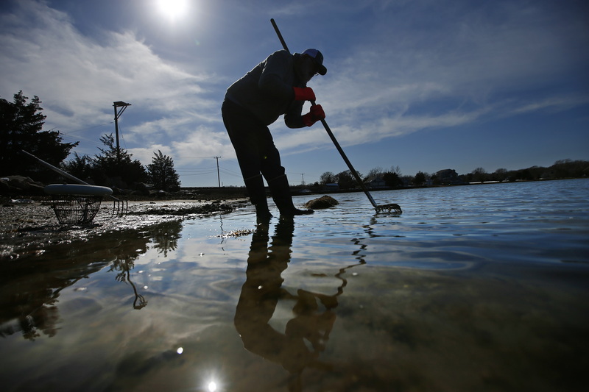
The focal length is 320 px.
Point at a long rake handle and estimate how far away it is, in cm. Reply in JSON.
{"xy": [330, 132], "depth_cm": 297.7}
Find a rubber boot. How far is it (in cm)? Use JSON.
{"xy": [284, 197], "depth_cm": 258.0}
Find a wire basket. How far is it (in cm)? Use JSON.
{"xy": [76, 208], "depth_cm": 247.1}
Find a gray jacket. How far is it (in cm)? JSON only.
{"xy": [270, 90], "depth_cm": 221.5}
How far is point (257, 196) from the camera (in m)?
2.44
